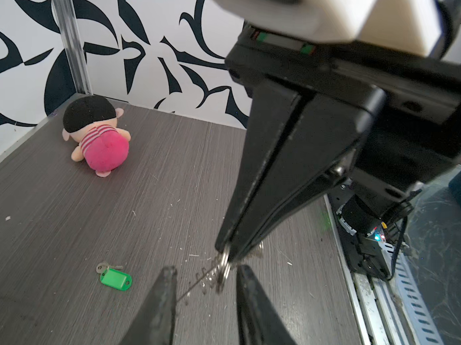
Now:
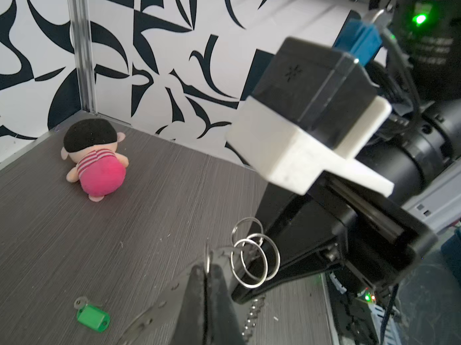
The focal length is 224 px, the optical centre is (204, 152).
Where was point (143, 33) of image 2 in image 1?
[127, 0]
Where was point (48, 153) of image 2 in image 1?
[49, 137]
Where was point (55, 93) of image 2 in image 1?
[47, 77]
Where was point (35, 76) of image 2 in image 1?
[24, 60]
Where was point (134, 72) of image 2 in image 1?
[124, 46]
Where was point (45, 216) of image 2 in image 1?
[56, 195]
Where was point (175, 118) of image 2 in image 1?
[172, 90]
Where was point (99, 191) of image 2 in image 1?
[106, 166]
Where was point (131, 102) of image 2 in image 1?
[125, 78]
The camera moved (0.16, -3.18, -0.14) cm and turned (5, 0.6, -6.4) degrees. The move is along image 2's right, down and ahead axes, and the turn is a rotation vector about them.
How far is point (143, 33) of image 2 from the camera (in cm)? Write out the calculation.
Match in image 1: (127, 0)
Lens distortion: small, but non-square pixels can throw off triangulation
Depth by eye ≈ 59.8 cm
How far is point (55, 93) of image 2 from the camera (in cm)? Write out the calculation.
Match in image 1: (47, 77)
Lens distortion: small, but non-square pixels can throw off triangulation
Depth by eye ≈ 61.9 cm
